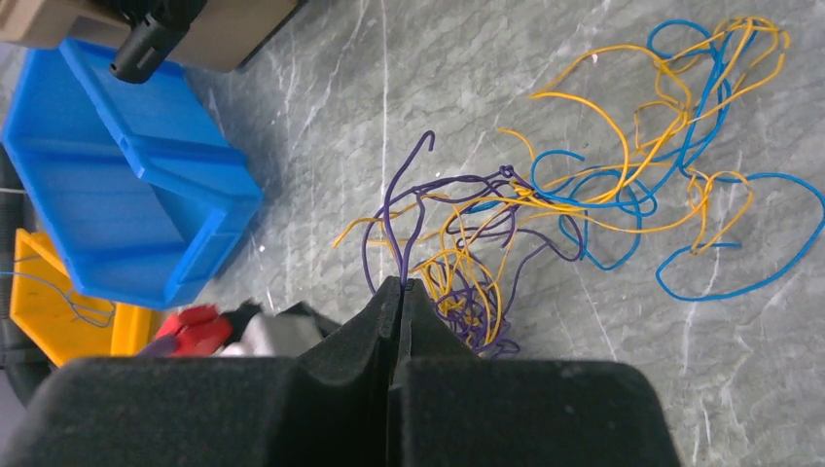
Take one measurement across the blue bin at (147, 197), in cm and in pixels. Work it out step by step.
Physical size ≈ 17.6 cm
Edges: (39, 212), (214, 124)
Size in the image = √((214 − 39)² + (212 − 124)²) = 196 px
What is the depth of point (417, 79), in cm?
32.2
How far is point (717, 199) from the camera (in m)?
0.238
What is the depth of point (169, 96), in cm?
40.5
